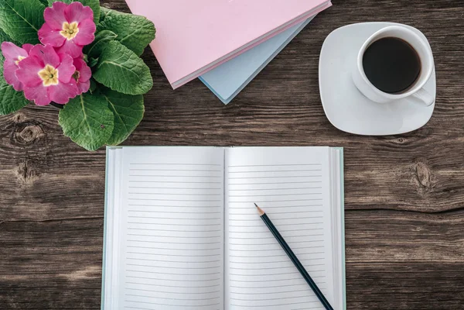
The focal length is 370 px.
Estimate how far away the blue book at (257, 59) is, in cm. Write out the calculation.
Edge pixels: (200, 80), (314, 16)
Real span ≈ 22.7 cm
Span in pixels = √((314 - 200)² + (80 - 16)²) = 131 px
Depth = focal length × real span / span in pixels = 370 × 22.7 / 131 = 64.1 cm
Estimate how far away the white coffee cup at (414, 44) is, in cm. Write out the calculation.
Edge pixels: (354, 69), (433, 69)
Real span ≈ 12.5 cm
Span in pixels = 433 - 354 = 79 px
Depth = focal length × real span / span in pixels = 370 × 12.5 / 79 = 58.5 cm
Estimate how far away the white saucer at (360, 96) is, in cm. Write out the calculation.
Edge pixels: (318, 78), (436, 78)
Real span ≈ 20.3 cm
Span in pixels = 436 - 318 = 118 px
Depth = focal length × real span / span in pixels = 370 × 20.3 / 118 = 63.7 cm
